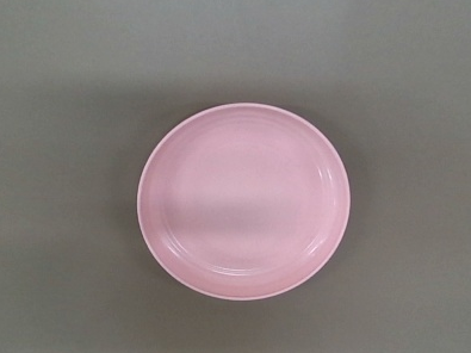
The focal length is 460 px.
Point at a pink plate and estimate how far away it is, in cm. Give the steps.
Location: (243, 199)
Edge pixels: (171, 273), (315, 129)
Size in pixels = √((315 − 171)² + (273 − 129)²) = 204 px
Actual size ≈ 19.5 cm
Depth = focal length × actual size / size in pixels = 460 × 19.5 / 204 = 44.0 cm
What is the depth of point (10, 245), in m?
0.466
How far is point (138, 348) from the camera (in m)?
0.522
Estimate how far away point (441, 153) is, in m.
0.437
